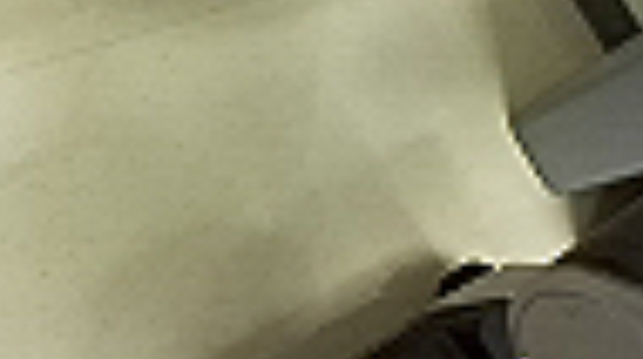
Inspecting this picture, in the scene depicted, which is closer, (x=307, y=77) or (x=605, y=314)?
(x=605, y=314)

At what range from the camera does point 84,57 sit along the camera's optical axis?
92.6 cm

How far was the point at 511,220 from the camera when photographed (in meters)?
1.242

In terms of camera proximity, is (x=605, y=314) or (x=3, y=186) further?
(x=3, y=186)

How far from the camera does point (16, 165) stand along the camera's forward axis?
2.768ft

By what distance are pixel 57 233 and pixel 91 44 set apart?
29.7cm

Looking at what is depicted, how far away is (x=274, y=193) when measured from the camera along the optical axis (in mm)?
1007

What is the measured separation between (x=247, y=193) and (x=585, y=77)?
2.280 ft

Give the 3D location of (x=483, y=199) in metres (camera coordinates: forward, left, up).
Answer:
(1.225, -0.324, -0.040)

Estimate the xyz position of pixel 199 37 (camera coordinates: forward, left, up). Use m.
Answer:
(1.029, 0.206, 0.241)

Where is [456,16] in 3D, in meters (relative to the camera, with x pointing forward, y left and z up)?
(1.356, -0.304, 0.366)

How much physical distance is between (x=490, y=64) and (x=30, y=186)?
0.969m

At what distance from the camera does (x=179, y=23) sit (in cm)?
101.8

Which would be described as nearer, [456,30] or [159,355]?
[159,355]

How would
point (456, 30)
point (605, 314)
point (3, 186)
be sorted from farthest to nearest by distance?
point (456, 30)
point (3, 186)
point (605, 314)

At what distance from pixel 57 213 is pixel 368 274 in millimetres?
494

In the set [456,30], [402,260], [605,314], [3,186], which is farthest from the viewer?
[456,30]

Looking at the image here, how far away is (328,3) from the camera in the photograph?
118.8 cm

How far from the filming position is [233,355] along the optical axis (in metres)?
0.901

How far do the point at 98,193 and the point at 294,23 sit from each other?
0.480 m

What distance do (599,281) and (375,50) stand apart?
34.40 inches

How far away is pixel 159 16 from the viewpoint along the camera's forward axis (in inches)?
39.57

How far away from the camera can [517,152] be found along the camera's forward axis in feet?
4.323
